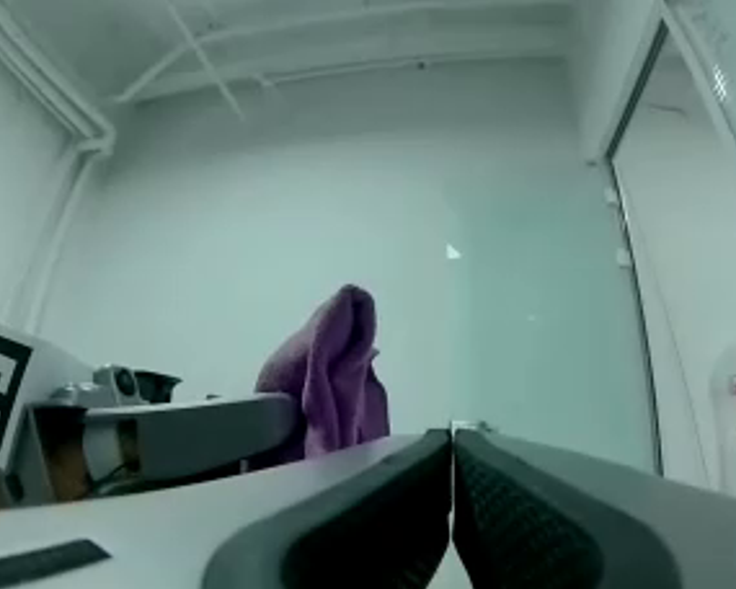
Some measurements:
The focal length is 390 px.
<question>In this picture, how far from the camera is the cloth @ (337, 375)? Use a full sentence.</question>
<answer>As far as I can tell, the cloth @ (337, 375) is 0.18 metres from the camera.</answer>
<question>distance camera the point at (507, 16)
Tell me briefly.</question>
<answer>The point at (507, 16) sits 2.05 metres from the camera.</answer>
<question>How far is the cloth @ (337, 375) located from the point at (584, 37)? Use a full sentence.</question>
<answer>The distance of the cloth @ (337, 375) from the point at (584, 37) is about 2.46 metres.</answer>
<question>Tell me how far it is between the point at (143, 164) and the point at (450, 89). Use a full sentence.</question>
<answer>The vector from the point at (143, 164) to the point at (450, 89) has a length of 2.40 metres.</answer>
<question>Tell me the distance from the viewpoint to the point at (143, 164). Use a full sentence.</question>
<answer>The point at (143, 164) has a depth from the camera of 2.85 metres.</answer>
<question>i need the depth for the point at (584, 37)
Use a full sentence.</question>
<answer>The point at (584, 37) appears at a camera distance of 1.70 metres.</answer>
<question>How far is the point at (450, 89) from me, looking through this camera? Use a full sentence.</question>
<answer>The point at (450, 89) appears at a camera distance of 2.26 metres.</answer>
